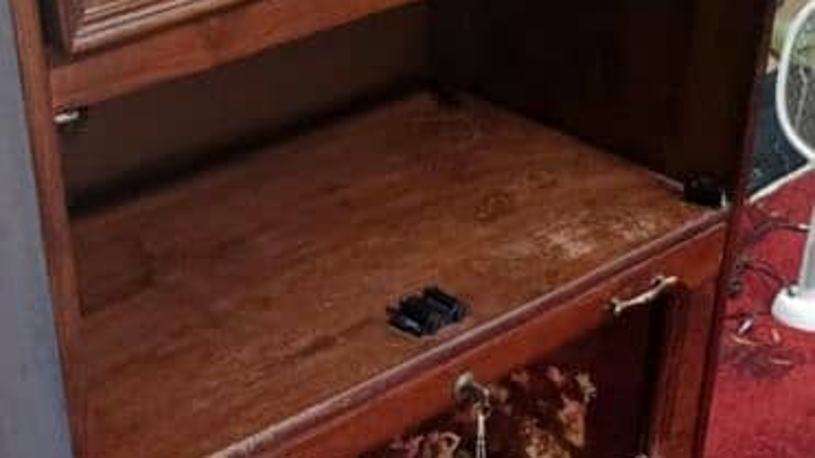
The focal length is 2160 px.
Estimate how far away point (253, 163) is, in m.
2.086
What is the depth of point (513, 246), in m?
1.973
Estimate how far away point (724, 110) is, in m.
2.020
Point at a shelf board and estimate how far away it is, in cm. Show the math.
Pixel: (331, 268)
Edge pixels: (86, 360), (629, 163)
Size in pixels = √((629 - 86)² + (360 - 163)²) = 578 px
Actual size ≈ 52.1 cm
Distance from the camera = focal length × actual size / size in pixels = 2160 × 52.1 / 578 = 194.7 cm
